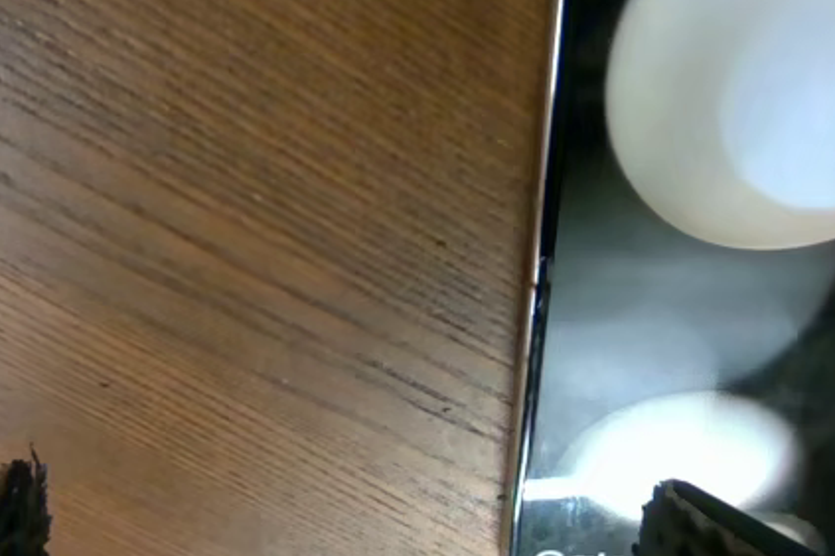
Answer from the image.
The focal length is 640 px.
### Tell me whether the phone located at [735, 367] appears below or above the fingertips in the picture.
above

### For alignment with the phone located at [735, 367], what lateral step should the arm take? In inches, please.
right by 2.7

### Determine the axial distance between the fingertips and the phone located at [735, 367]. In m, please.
0.025

